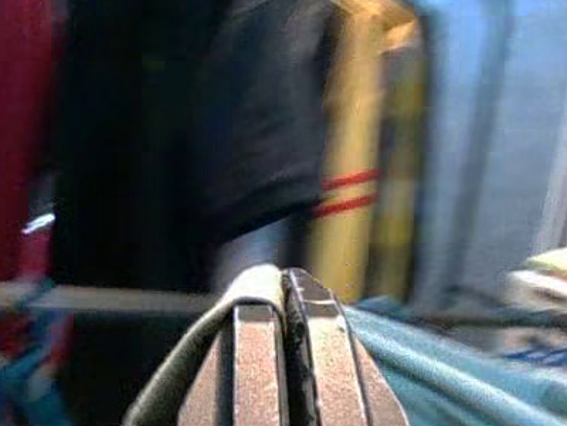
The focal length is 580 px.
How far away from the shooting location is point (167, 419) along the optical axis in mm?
82

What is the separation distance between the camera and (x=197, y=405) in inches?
2.78

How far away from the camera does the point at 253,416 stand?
0.069m

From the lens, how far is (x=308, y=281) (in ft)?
0.320

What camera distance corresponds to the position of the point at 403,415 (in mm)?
73

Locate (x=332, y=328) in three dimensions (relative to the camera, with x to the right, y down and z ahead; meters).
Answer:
(0.007, 0.016, 0.083)

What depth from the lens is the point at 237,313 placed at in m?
0.084

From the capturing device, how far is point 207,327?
3.39 inches

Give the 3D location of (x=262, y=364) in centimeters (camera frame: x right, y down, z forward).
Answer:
(-0.3, 2.0, 7.5)

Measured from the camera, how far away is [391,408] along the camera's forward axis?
7.3cm

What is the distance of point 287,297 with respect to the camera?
9.4cm
